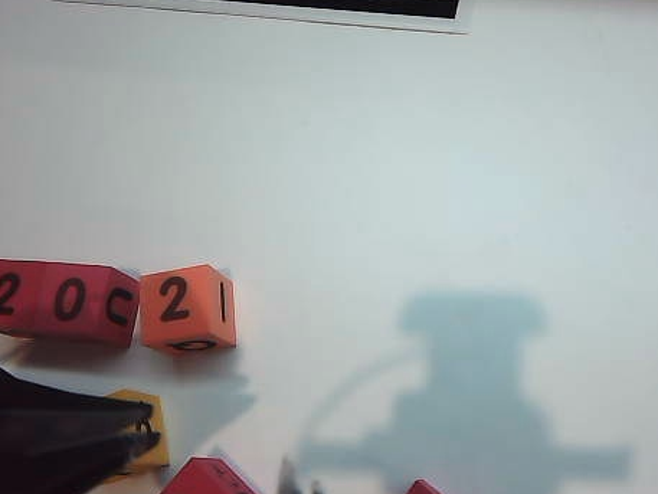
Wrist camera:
Does the photo show an orange cube? (yes/no) Answer: Yes.
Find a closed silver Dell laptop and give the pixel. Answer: Closed silver Dell laptop not found.
